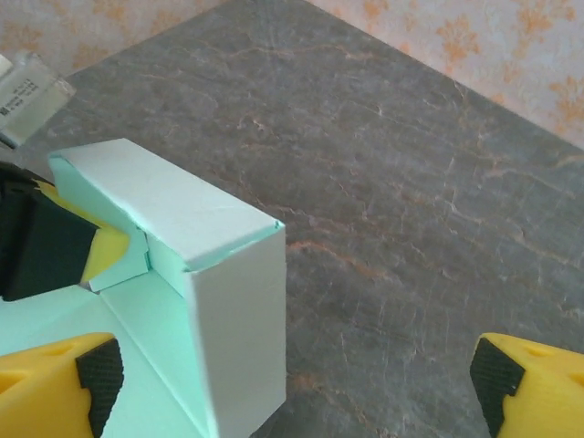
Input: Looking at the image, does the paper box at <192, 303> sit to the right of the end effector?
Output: nope
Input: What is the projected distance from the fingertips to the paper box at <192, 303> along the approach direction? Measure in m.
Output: Roughly 0.025 metres ahead of the tips.
